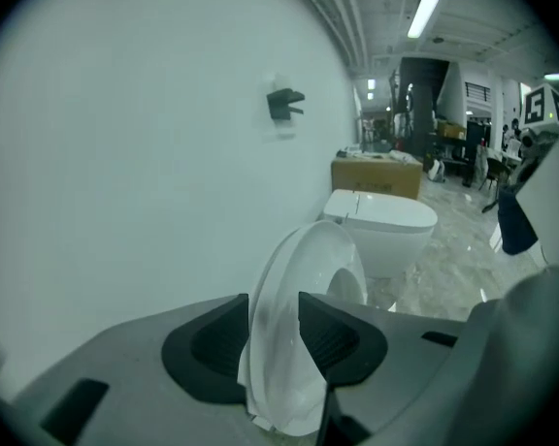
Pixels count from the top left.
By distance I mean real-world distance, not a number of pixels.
If I drew a straight line from the spot at (149, 270) to the spot at (314, 118), how long would it be?

117.0 cm

Taking the spot at (149, 270) as the reference, how far behind it is the spot at (314, 118) in depth?

64.0 cm

From the camera, how far is the spot at (334, 201)?

92.9 cm

Estimate the real-world distance between the spot at (336, 127) and the spot at (195, 115).

159.1 cm

Need depth of the spot at (336, 127) from the camera.

139.0 cm

